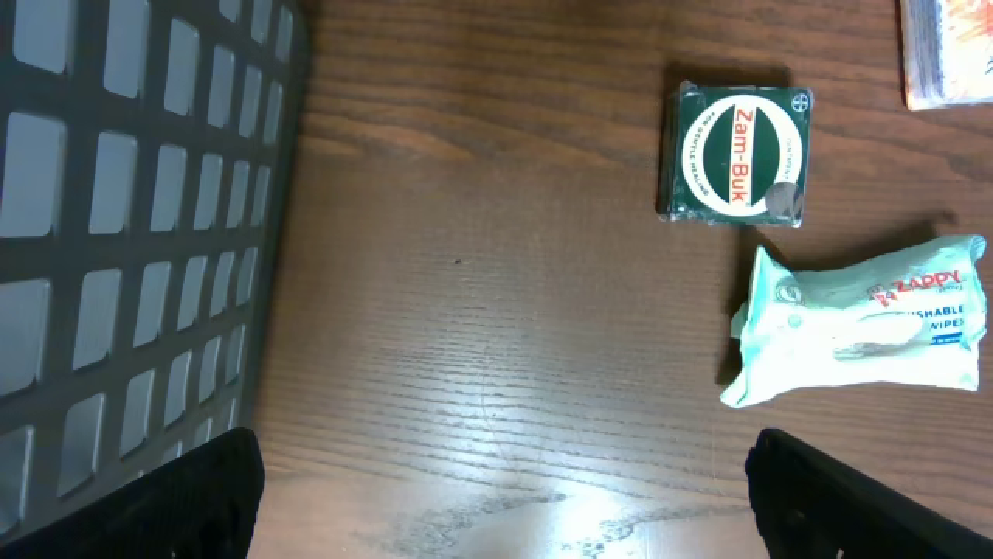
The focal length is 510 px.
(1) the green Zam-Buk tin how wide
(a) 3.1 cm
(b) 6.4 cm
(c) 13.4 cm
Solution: (b) 6.4 cm
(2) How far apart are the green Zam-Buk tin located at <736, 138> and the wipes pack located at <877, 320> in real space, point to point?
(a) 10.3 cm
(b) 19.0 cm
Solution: (a) 10.3 cm
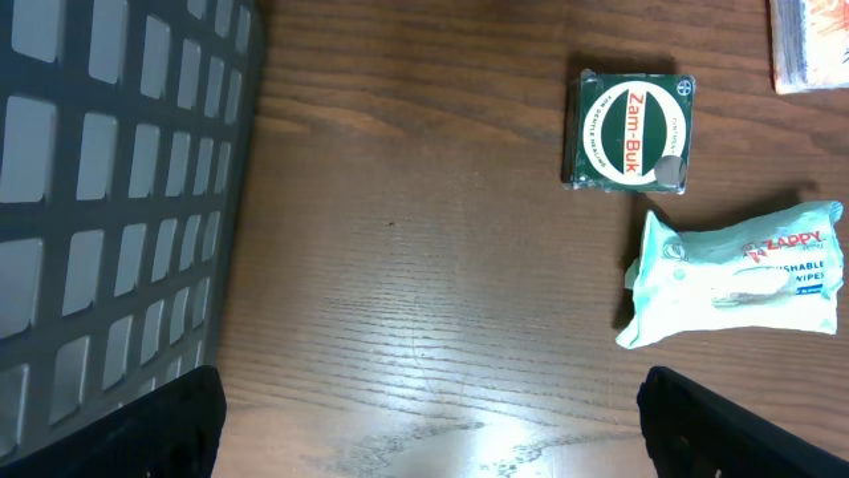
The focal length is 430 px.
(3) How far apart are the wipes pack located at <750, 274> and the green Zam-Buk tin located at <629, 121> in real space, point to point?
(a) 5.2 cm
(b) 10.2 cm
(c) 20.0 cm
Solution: (b) 10.2 cm
